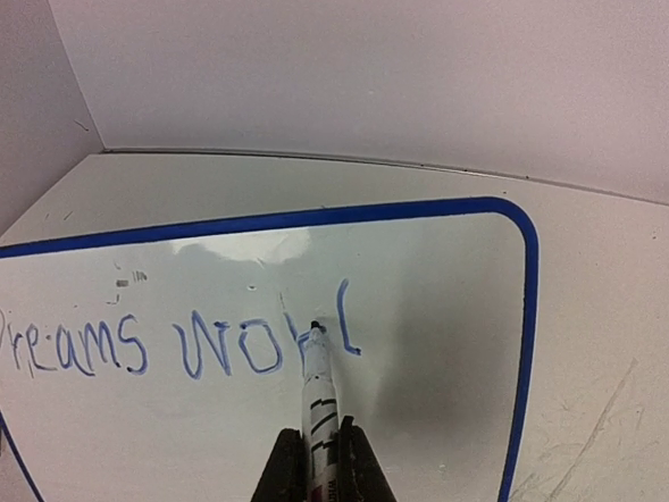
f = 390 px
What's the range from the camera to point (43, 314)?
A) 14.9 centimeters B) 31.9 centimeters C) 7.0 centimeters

A

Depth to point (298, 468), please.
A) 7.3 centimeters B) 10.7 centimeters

A

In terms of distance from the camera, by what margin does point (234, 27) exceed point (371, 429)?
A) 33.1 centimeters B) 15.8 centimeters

A

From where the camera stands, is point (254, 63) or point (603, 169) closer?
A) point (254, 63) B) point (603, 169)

B

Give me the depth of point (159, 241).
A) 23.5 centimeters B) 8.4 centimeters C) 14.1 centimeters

C

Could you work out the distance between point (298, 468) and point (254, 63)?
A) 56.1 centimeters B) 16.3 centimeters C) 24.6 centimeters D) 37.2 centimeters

A

